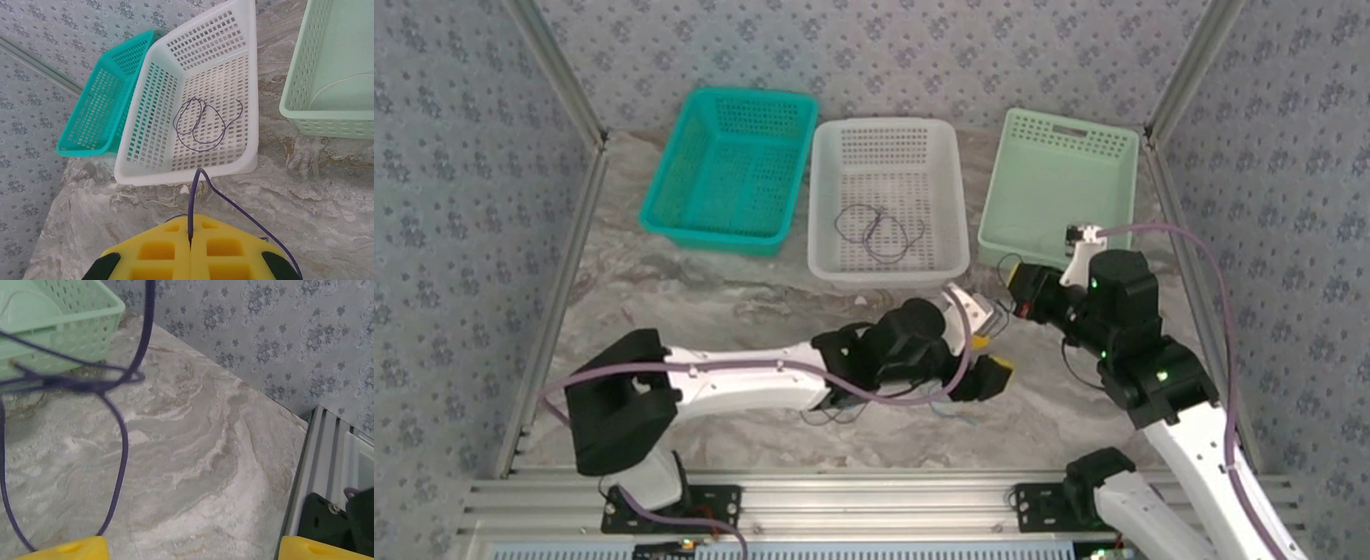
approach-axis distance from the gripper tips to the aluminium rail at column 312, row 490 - 9.7 in
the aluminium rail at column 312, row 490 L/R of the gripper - right
